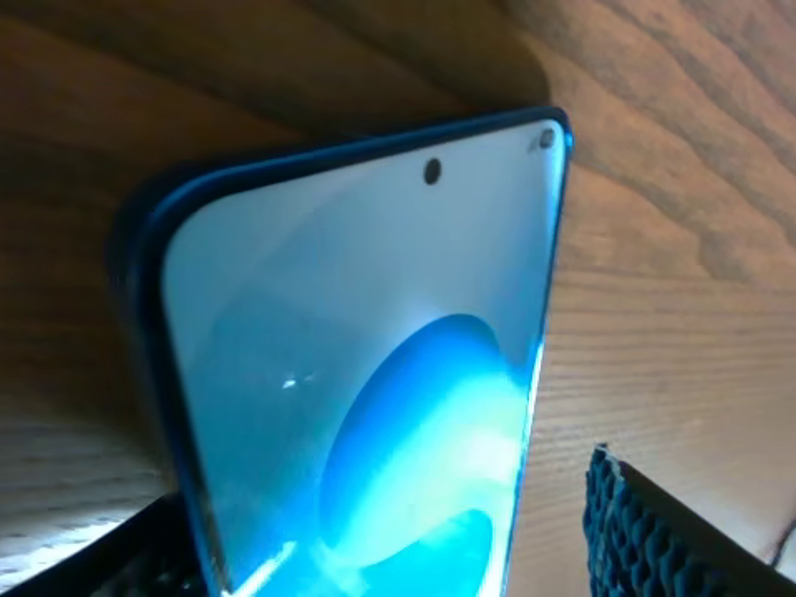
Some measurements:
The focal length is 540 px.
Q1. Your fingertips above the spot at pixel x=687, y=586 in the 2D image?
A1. Yes.

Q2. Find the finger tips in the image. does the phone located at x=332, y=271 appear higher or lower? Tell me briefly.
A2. In the image, the phone located at x=332, y=271 appears higher than the finger tips.

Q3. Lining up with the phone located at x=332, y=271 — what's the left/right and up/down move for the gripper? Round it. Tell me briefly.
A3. It needs 1 centimeter to the left and 4 centimeters up.

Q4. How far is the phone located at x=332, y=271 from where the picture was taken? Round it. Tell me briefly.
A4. About 7 centimeters.

